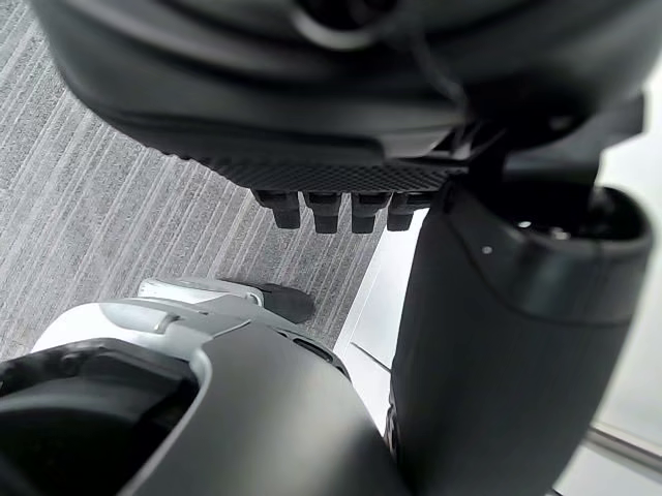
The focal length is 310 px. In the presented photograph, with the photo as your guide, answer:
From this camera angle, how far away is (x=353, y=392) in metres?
0.095

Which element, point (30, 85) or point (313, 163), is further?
point (30, 85)

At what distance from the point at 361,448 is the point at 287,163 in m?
0.069

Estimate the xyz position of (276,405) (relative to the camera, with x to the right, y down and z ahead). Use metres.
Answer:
(-0.016, 0.032, 0.069)

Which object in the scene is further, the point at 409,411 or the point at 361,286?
the point at 361,286

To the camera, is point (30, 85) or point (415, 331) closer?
point (415, 331)

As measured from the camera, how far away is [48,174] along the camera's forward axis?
532 mm

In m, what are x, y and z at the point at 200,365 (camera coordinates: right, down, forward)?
(-0.034, 0.024, 0.073)

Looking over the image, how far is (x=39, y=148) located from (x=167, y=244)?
26.8 cm

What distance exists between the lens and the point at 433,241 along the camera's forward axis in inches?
2.43

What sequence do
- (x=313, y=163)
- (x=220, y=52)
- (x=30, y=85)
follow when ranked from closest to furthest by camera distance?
(x=220, y=52), (x=313, y=163), (x=30, y=85)

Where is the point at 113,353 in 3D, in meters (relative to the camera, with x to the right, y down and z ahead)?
(-0.051, 0.020, 0.068)

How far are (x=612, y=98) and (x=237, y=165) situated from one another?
0.068 meters

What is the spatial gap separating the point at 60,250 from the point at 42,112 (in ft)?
0.810

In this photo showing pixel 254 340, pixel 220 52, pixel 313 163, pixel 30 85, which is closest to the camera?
pixel 220 52

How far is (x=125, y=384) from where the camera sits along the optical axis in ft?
0.203

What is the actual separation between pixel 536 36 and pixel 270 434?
78mm

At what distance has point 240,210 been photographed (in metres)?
0.599

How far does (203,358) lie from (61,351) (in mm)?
28

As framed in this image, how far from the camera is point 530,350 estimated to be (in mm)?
50

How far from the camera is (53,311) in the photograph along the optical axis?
1.770 feet

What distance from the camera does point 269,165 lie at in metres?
0.068

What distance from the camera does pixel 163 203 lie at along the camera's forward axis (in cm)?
57.0
